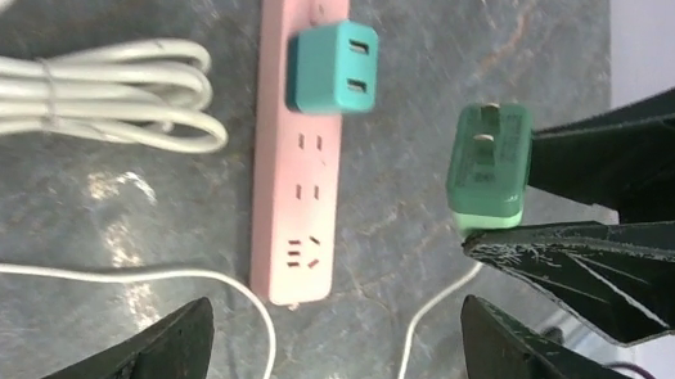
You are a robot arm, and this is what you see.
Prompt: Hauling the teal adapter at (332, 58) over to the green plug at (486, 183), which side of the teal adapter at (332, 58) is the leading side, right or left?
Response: right

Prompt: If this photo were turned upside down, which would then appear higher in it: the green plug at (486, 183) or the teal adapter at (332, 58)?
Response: the green plug

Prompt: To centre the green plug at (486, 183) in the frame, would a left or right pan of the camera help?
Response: right

